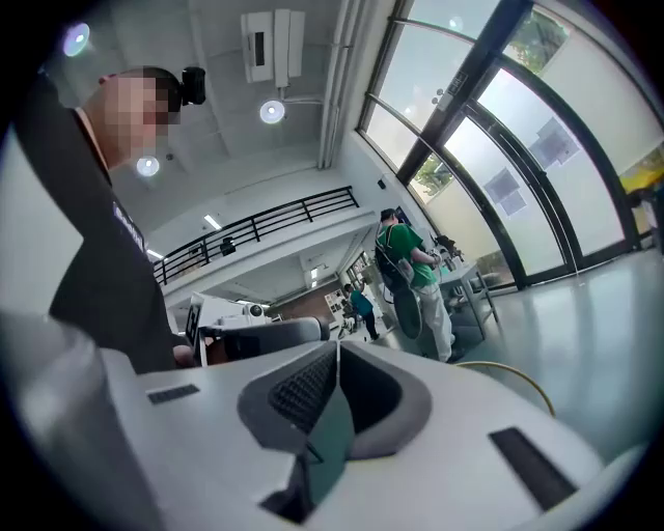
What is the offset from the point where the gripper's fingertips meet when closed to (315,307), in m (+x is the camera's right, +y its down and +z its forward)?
(-0.916, 1.756, 6.458)

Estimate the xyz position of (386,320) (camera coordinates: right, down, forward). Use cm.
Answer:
(129.1, 146.2, 389.6)

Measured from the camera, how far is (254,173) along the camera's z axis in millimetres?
3540

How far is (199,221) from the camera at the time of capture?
10.967 ft

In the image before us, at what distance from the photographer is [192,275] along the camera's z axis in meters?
2.55

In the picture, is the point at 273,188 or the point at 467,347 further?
the point at 273,188

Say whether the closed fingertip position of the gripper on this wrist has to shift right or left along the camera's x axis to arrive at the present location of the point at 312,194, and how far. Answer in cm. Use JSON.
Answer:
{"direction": "left", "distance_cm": 61.1}

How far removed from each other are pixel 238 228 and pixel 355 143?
3279 mm

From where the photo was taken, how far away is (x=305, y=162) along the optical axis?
387.8cm

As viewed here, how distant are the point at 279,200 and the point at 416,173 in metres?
3.06

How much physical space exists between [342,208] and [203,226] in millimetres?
3715

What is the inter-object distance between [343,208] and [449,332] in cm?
328.9

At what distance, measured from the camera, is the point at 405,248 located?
4.220ft

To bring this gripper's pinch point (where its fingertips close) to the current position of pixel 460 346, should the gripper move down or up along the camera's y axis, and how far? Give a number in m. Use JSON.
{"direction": "down", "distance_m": 0.797}

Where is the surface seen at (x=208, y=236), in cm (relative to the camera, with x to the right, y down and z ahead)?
(-300.8, -66.5, 300.7)

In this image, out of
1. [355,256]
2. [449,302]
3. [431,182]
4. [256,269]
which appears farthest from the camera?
[355,256]

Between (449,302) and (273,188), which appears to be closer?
(449,302)

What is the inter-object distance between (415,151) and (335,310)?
19.552ft

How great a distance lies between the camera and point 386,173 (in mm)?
2686

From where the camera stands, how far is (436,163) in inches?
75.89

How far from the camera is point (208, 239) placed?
9.962 feet

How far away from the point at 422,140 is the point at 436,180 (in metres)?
0.67

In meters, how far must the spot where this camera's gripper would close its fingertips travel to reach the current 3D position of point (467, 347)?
1.90

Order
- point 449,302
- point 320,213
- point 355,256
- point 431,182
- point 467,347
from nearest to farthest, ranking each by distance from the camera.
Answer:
1. point 467,347
2. point 449,302
3. point 431,182
4. point 320,213
5. point 355,256

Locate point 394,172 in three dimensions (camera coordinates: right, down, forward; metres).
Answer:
(1.118, -1.814, 2.694)

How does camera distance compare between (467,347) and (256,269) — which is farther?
(256,269)

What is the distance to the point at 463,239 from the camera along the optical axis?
6.739 ft
